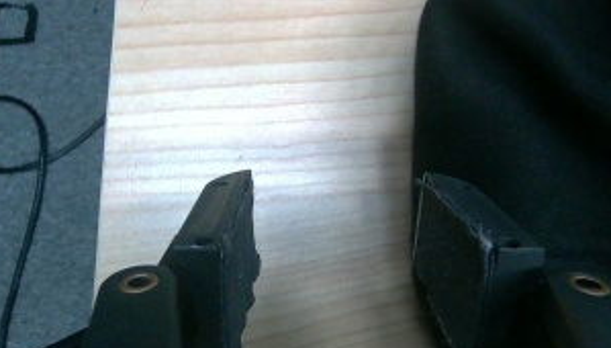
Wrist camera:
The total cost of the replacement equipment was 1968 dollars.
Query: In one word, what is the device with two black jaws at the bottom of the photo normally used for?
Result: Gripping
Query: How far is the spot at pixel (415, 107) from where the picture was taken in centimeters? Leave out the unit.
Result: 16.1
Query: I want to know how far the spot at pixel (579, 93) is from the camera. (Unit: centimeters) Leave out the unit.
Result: 15.0
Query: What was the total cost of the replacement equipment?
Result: 1968 dollars
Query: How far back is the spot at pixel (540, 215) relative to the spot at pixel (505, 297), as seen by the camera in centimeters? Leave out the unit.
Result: 6.1
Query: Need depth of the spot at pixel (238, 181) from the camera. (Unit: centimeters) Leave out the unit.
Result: 9.8
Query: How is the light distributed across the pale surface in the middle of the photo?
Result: A bright sheen falls across its middle, while the area nearer the bottom is dimmer.
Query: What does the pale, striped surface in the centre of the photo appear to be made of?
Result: It appears to be made of wood.
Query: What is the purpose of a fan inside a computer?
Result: It moves air through the computer to keep its components cool.
